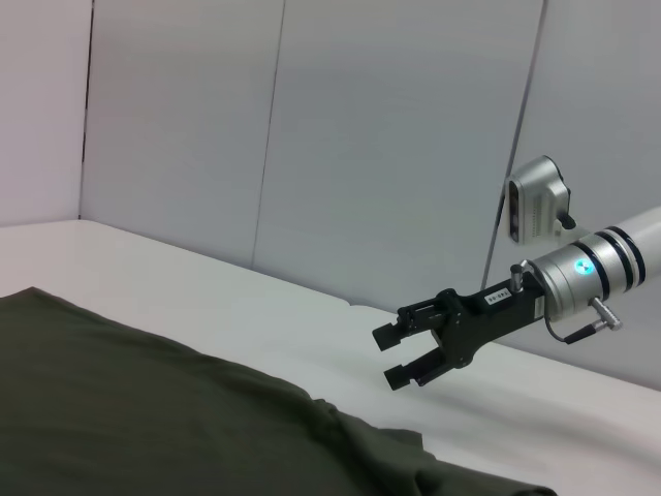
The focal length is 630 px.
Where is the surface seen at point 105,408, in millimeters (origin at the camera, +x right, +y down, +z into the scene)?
(-184, 132, 534)

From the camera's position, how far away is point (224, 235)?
1030 mm

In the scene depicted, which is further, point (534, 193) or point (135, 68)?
point (135, 68)

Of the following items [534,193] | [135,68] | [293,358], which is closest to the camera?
[534,193]

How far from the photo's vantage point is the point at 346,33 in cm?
88.7

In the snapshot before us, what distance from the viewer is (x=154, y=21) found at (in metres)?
1.024

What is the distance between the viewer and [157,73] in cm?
103.7

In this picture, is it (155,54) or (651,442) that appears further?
(155,54)

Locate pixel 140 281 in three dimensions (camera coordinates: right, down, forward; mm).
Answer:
(-253, 40, 872)

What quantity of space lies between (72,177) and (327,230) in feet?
1.606

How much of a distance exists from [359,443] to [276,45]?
24.99 inches

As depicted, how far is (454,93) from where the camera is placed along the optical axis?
831 millimetres

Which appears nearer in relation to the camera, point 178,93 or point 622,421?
point 622,421

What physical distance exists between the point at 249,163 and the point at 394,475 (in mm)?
620

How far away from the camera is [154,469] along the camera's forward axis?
46.3cm

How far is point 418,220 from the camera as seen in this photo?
0.878 meters

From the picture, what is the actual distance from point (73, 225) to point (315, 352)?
1.903ft

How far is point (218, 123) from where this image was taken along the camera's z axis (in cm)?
100.2

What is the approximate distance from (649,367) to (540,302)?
0.329 m

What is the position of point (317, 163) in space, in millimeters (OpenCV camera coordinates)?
(-9, -132, 936)

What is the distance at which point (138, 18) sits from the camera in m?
1.035

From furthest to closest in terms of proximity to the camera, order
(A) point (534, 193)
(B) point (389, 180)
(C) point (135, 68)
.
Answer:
(C) point (135, 68) > (B) point (389, 180) > (A) point (534, 193)

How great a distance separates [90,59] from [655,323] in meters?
0.960
